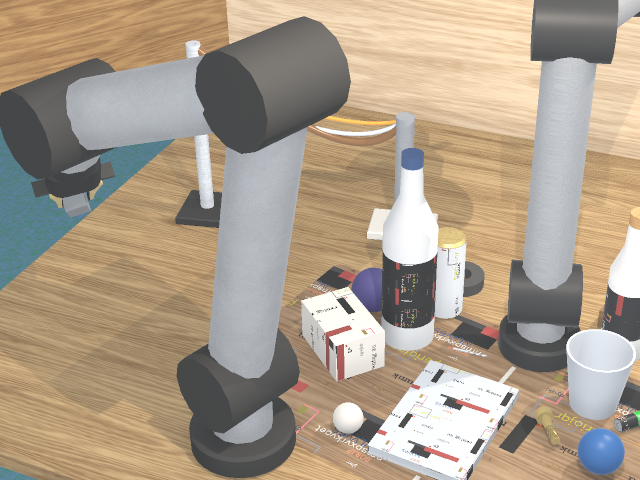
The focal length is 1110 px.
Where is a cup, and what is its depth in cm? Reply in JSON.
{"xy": [593, 385], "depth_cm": 141.4}
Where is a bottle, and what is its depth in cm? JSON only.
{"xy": [409, 261], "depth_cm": 149.8}
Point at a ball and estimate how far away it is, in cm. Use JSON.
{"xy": [601, 451], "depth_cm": 134.0}
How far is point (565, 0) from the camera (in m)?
1.300
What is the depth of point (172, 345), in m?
1.605
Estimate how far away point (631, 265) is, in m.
1.469
